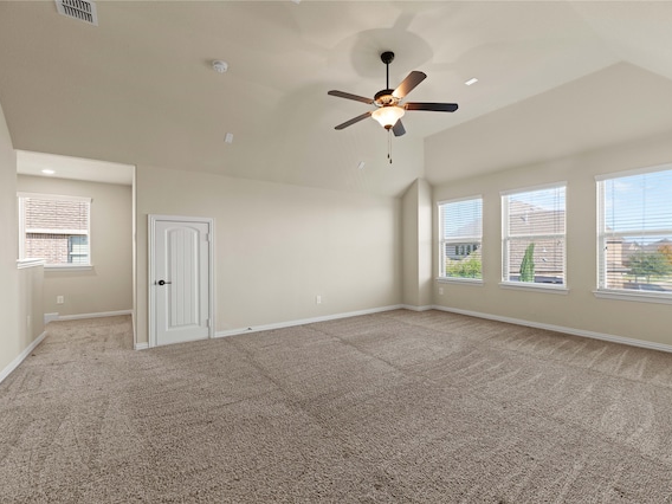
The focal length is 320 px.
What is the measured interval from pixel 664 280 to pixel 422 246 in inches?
145

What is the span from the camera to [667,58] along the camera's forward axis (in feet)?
9.43

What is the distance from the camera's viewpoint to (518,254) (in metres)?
5.74

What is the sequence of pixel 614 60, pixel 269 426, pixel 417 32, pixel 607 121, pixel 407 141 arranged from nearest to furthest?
pixel 269 426 < pixel 417 32 < pixel 614 60 < pixel 607 121 < pixel 407 141

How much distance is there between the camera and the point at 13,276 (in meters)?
3.67

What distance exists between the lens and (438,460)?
6.73 feet

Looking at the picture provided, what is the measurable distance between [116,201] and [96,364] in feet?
13.7

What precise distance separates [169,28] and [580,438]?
457 centimetres

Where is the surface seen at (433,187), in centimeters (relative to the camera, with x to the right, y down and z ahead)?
(215, -142, 710)

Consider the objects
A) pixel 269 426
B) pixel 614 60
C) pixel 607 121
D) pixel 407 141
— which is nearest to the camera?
pixel 269 426

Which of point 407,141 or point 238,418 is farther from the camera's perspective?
point 407,141

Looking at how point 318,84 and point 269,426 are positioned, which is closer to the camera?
point 269,426

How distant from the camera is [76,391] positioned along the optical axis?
10.2ft

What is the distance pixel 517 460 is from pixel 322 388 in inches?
66.3

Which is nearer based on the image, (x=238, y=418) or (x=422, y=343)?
(x=238, y=418)

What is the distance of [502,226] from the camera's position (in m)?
5.88

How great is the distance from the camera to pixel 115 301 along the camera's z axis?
6.77m

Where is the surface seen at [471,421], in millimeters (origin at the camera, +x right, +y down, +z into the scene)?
(1053, 1316, 2505)

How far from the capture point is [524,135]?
192 inches

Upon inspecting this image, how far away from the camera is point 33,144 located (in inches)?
151

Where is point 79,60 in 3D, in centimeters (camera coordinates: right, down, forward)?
(-242, -181, 308)

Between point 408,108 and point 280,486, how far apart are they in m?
3.07

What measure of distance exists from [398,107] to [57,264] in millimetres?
7003
